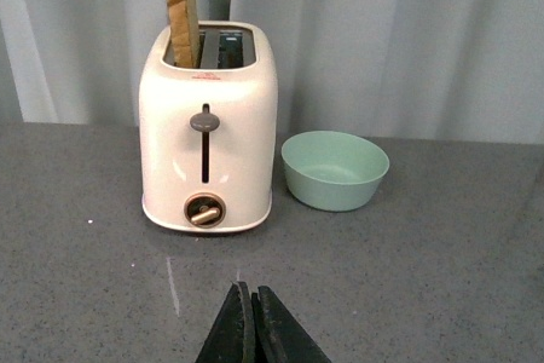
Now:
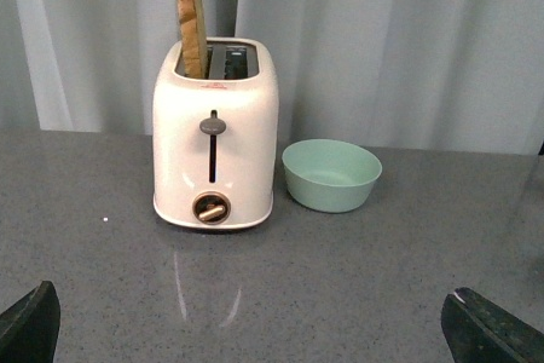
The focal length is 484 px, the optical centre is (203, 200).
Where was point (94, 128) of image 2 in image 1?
[80, 120]
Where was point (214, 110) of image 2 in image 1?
[206, 104]
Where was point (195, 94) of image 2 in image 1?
[185, 86]
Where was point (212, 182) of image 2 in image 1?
[205, 182]
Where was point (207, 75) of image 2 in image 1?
[199, 63]
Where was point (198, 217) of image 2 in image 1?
[191, 220]
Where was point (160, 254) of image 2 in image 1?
[149, 261]
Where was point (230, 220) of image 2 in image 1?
[225, 223]
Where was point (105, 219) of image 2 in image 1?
[90, 221]
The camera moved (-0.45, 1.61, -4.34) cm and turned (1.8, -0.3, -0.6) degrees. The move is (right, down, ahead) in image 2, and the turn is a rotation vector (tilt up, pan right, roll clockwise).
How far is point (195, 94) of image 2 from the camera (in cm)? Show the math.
Match in image 1: (185, 86)
Lens distortion: small
Corrected for the turn = (185, 86) rotated by (-1.8, 0.3, 0.6) degrees = (189, 102)
Parallax in y = 102 - 94 = 8 px, too small to triangulate
Depth ~ 45.6 cm
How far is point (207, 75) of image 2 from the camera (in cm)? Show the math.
Match in image 1: (199, 63)
Lens distortion: small
Corrected for the turn = (199, 63) rotated by (-1.8, 0.3, 0.6) degrees = (203, 79)
Parallax in x = 203 - 207 = -4 px, too small to triangulate
Depth ~ 53.0 cm
